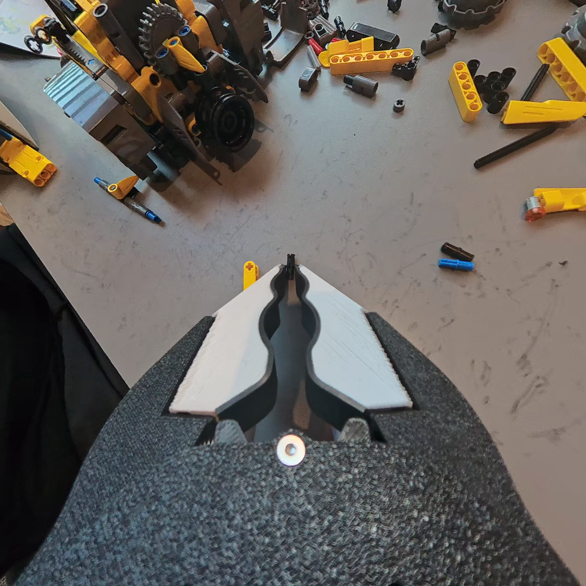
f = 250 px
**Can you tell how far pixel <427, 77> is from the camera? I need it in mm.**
168

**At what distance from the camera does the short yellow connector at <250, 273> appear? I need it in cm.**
15.4

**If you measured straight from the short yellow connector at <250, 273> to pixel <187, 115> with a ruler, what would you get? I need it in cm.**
10.7

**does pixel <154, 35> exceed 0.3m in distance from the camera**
no

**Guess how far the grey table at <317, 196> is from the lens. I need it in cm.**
16.3

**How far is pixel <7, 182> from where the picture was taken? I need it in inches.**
8.7

